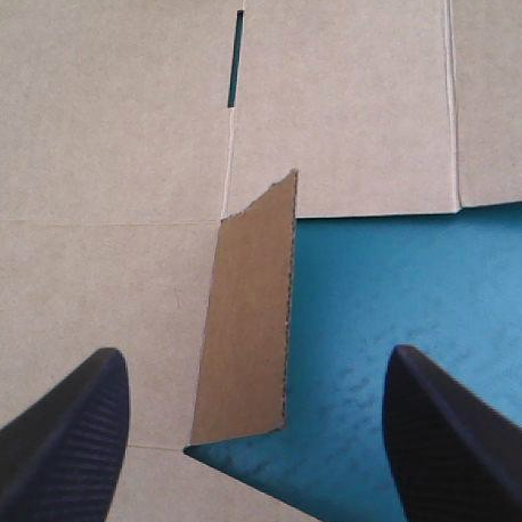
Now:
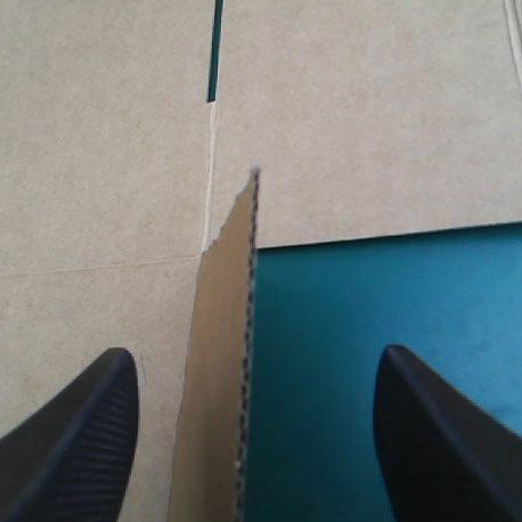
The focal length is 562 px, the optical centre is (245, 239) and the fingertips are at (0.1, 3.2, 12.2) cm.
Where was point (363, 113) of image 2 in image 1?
[343, 129]
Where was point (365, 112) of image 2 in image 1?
[345, 129]
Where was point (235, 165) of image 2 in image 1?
[248, 157]
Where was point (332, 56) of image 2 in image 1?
[323, 84]
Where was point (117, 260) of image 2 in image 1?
[155, 219]
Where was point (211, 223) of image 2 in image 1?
[229, 198]
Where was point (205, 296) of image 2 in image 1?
[229, 252]
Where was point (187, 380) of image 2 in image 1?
[211, 305]
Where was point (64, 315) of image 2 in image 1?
[112, 256]
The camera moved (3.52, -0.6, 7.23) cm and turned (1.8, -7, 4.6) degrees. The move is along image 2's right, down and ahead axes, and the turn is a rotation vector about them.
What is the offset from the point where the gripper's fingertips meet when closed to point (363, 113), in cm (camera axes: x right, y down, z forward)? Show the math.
In image 1: (343, 129)
Lens distortion: small
Corrected for the turn = (343, 129) rotated by (-1.8, 7, -4.6) degrees = (406, 134)
Shift in x = 406 - 363 = 43 px
Pixels from centre = 406 - 245 = 161 px
Depth = (focal length · move right - pixels from centre · move ahead) / shift = (562 · 3.52 - 161 · 7.23) / 43 = (1978.24 - 1164.03) / 43 = 814.21 / 43 = 18.9 cm
Right of the camera = (x - centre x) · depth / focal length = (363 - 245) · 18.9 / 562 = 4.0 cm
Down from the camera = (y - centre y) · depth / focal length = (113 - 239) · 18.9 / 562 = -4.2 cm
Offset = (right, down, depth) - fingertips = (4.0, -4.2, 18.9) - (0.1, 3.2, 12.2) = (3.9, -7.4, 6.7) cm
Between the fingers? no
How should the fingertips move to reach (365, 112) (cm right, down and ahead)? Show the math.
In image 1: (345, 129)
Lens distortion: small
Corrected for the turn = (345, 129) rotated by (-1.8, 7, -4.6) degrees = (408, 134)
Shift in x = 408 - 365 = 43 px
Pixels from centre = 408 - 245 = 163 px
Depth = (focal length · move right - pixels from centre · move ahead) / shift = (562 · 3.52 - 163 · 7.23) / 43 = (1978.24 - 1178.49) / 43 = 799.75 / 43 = 18.6 cm
Right of the camera = (x - centre x) · depth / focal length = (365 - 245) · 18.6 / 562 = 4.0 cm
Down from the camera = (y - centre y) · depth / focal length = (112 - 239) · 18.6 / 562 = -4.2 cm
Offset = (right, down, depth) - fingertips = (4.0, -4.2, 18.6) - (0.1, 3.2, 12.2) = (3.9, -7.4, 6.4) cm
Between the fingers? no
